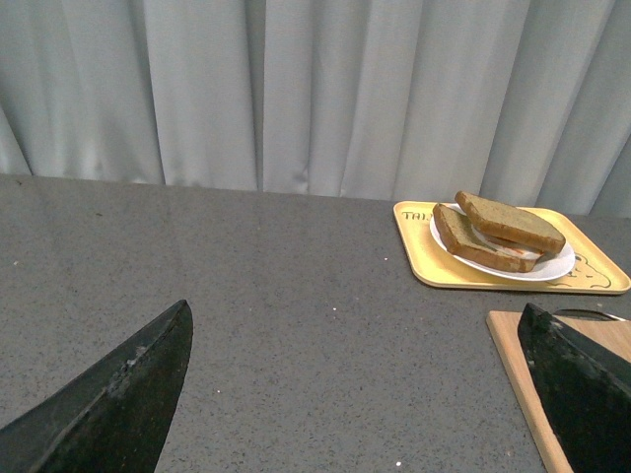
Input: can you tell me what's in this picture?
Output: a dark grey table in front of a pale curtain, with bread slices on a white plate in a yellow tray, a wooden board on the right, and two black gripper fingers in the foreground.
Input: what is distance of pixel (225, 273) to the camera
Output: 53.1 centimetres.
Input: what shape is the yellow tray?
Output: rectangle with rounded corners
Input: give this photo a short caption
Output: sandwich on a yellow tray
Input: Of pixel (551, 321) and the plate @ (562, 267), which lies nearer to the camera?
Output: Pixel (551, 321).
